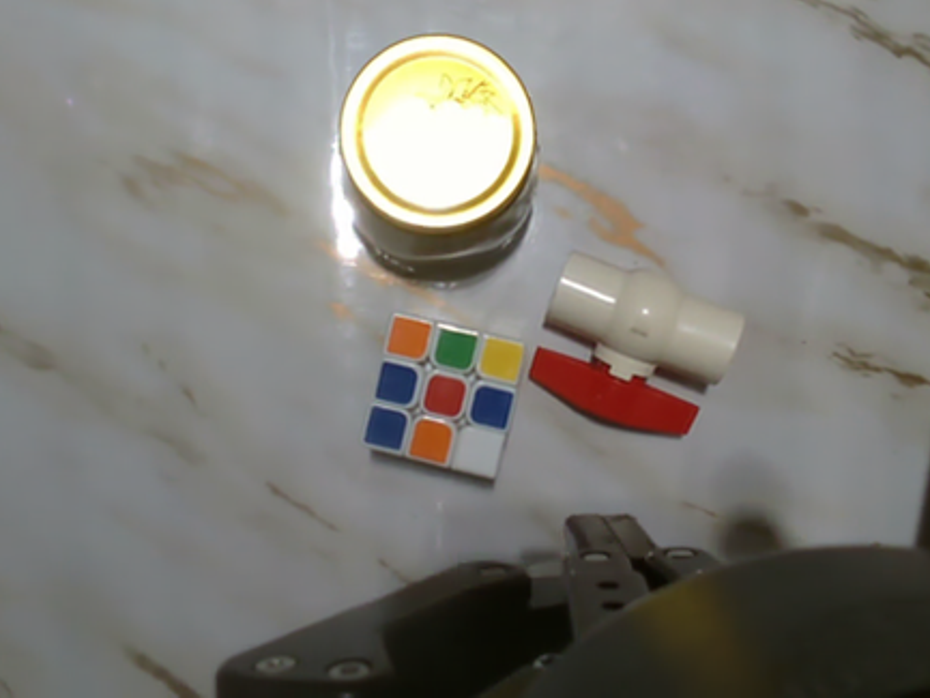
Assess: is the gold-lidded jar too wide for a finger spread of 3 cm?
yes

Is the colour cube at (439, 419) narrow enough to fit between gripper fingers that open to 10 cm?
yes

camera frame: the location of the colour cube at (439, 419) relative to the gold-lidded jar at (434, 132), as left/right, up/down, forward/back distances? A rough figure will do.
0 cm right, 11 cm down, 3 cm forward

